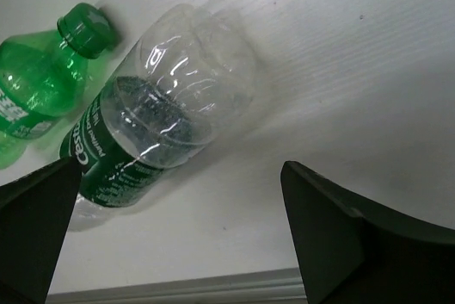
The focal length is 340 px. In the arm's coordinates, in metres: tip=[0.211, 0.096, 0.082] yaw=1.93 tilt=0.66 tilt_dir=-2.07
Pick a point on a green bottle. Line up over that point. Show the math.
Green bottle: pixel (31, 83)
Spot straight below the gripper: (215, 139)
Gap right in the picture ≈ -0.120 m
Gap up in the picture ≈ 0.018 m
Picture right, in the arm's axes = (cos(yaw), sin(yaw)) = (cos(1.93), sin(1.93)) = (-0.352, 0.936)
Picture up, in the arm's axes = (-sin(yaw), cos(yaw)) = (-0.936, -0.352)
Move = gap right * picture right + gap up * picture up = -0.120 * (-0.352, 0.936) + 0.018 * (-0.936, -0.352) = (0.025, -0.119) m
New position = tip + move = (0.211, 0.096) + (0.025, -0.119) = (0.236, -0.023) m
Distance to move = sqrt(0.025^2 + (-0.119)^2) = 0.122 m
Lined up already (within 0.02 m)? 0.122 >= 0.02, so no
